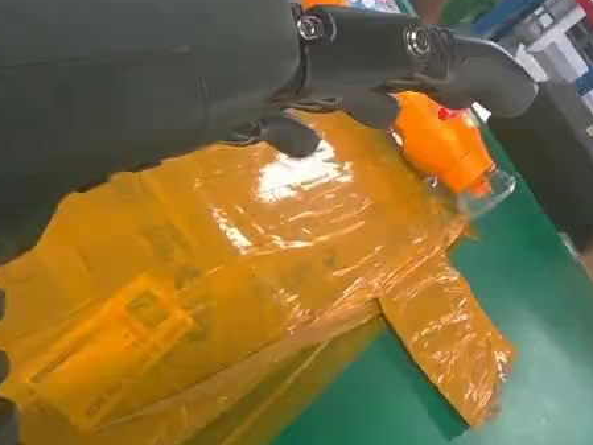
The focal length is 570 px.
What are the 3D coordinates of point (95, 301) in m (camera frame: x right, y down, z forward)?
(-0.092, 0.038, 0.285)

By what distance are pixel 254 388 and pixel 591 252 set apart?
2.112 ft

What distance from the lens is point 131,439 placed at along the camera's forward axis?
0.854 ft

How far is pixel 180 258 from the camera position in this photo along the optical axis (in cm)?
32.9

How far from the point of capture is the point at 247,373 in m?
0.316

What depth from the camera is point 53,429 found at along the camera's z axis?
0.244 m

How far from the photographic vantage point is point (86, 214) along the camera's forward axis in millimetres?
309

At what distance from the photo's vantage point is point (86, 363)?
10.47 inches

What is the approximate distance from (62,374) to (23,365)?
1.5 cm

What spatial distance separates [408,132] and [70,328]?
37.1 centimetres

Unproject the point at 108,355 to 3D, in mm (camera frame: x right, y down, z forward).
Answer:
(-84, 62, 274)

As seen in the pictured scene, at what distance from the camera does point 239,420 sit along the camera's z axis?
0.300 meters

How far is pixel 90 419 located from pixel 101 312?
0.051m

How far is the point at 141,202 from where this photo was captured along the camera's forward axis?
33.4cm

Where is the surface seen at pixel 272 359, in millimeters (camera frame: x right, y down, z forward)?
(-13, 80, 331)

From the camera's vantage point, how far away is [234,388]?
0.307m
